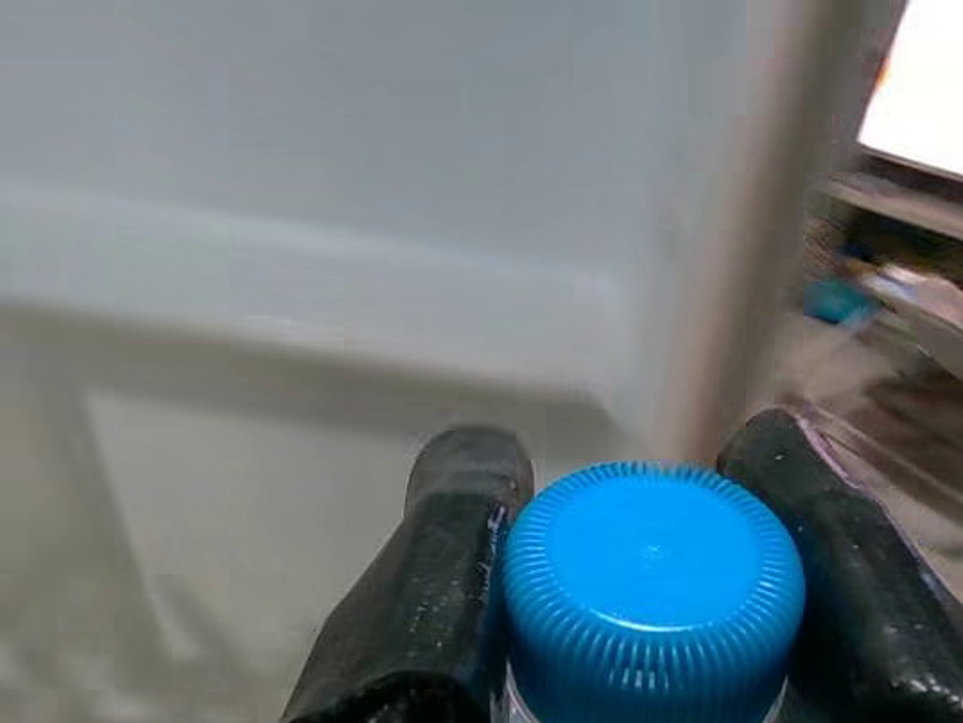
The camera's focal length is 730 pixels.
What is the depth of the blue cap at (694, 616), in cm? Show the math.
Real size: about 2.7 cm
Edge pixels: (510, 616), (800, 616)
Size in the image = 800 - 510 = 290 px
Depth = focal length * real size / size in the image = 730 * 2.7 / 290 = 6.8 cm
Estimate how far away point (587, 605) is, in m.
0.065
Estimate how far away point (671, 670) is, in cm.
6.2
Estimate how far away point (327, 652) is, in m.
0.061
